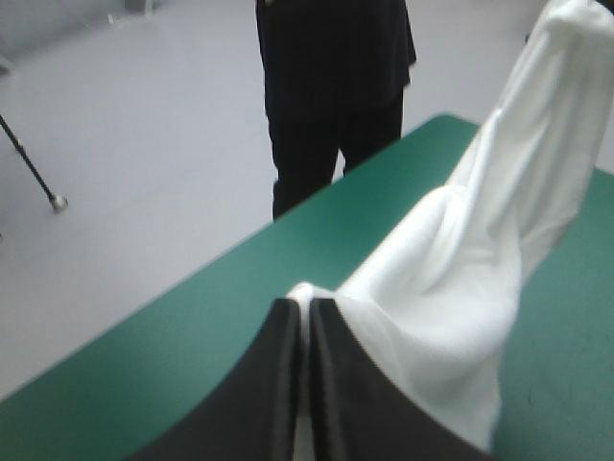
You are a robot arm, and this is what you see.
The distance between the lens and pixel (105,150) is 295.8 cm.
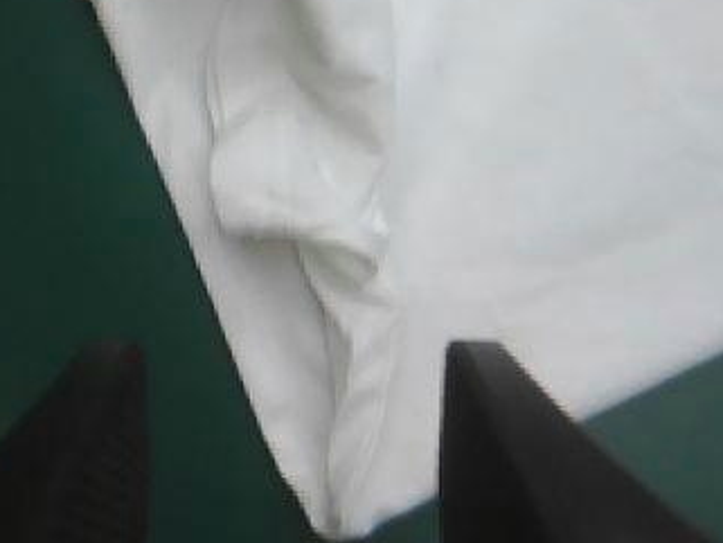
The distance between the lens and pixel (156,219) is 34.9 cm.
